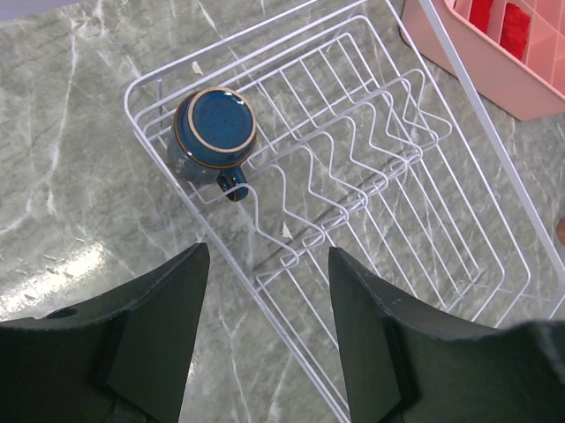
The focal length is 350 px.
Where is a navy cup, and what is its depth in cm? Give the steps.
Pixel: (213, 137)
Edge pixels: (171, 126), (254, 146)
Span in pixels = sqrt((254 - 171)^2 + (146 - 126)^2) = 85 px
Actual span ≈ 6.1 cm
Depth = focal length * actual span / span in pixels = 350 * 6.1 / 85 = 25.1 cm
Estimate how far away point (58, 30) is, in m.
0.306
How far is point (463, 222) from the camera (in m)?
0.496
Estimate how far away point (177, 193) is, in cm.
33.7
